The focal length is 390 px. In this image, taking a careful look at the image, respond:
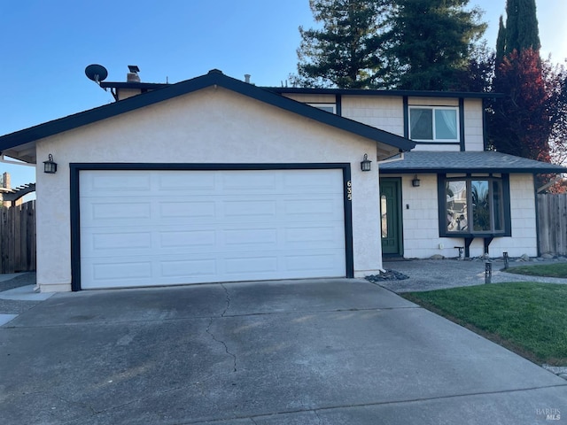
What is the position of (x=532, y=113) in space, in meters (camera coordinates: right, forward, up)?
(10.03, 15.57, 3.97)

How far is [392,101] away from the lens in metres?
12.8

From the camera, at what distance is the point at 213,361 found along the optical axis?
4113 millimetres

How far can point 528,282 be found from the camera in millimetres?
7734

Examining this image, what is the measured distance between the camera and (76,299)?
22.1 ft

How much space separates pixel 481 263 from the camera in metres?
10.7

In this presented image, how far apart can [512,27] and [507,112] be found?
794cm

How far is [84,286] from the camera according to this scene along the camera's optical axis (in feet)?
24.4

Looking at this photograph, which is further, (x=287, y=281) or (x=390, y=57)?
(x=390, y=57)

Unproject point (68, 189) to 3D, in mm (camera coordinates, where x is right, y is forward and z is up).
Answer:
(-4073, 7340, 428)

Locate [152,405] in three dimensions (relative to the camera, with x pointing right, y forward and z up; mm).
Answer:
(-1102, 3264, -1625)

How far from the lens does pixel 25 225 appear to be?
1030 centimetres

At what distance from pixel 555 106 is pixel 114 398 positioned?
60.7ft

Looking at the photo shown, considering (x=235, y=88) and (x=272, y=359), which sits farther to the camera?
(x=235, y=88)

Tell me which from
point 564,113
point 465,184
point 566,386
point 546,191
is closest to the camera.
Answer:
point 566,386

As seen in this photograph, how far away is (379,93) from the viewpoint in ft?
41.0

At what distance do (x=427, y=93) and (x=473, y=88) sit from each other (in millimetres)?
6347

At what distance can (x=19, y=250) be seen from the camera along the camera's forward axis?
10336 mm

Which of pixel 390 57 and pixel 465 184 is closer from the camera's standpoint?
pixel 465 184

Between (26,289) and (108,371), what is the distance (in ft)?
16.5

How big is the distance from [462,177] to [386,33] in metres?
15.4

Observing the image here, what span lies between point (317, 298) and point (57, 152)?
5.57 meters

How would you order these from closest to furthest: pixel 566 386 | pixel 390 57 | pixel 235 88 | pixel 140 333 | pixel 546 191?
pixel 566 386, pixel 140 333, pixel 235 88, pixel 546 191, pixel 390 57
